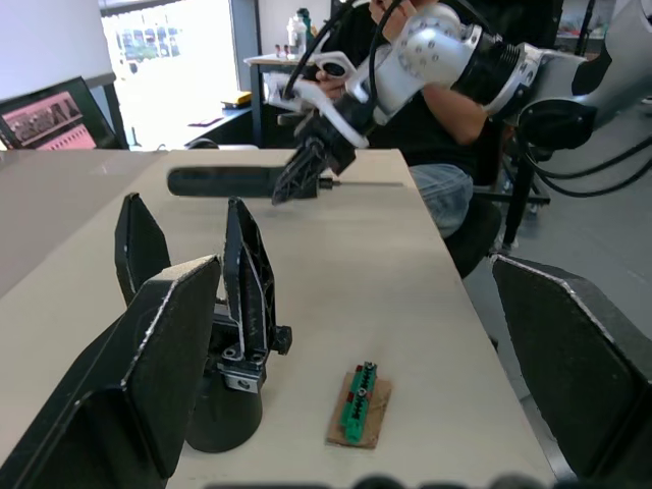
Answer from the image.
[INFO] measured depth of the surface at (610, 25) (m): 0.310
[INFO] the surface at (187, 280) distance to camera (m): 0.080
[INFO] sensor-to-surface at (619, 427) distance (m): 0.062
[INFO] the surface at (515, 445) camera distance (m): 0.222
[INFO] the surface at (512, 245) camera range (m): 1.003
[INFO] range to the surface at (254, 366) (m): 0.188
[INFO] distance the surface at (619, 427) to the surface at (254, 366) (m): 0.152
